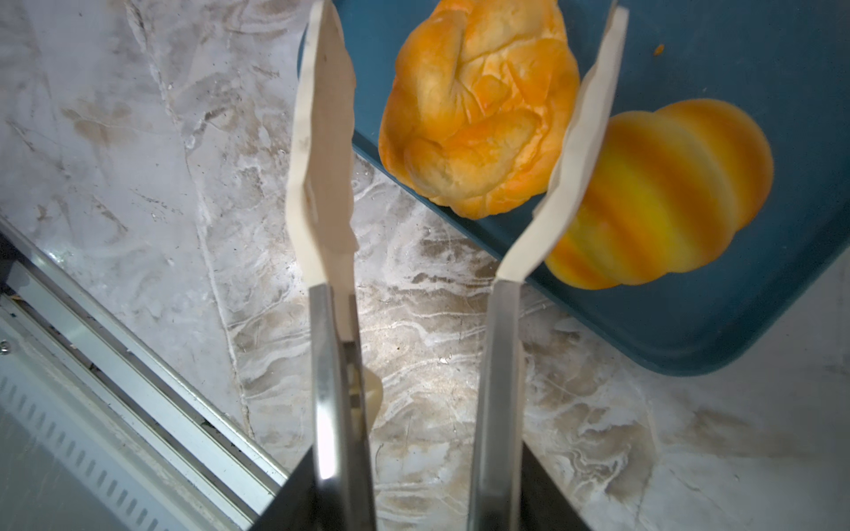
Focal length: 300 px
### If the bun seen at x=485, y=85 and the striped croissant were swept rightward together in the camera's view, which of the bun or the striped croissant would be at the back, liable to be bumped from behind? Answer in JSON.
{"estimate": "the bun"}

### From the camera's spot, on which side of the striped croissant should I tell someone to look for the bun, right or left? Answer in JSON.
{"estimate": "left"}

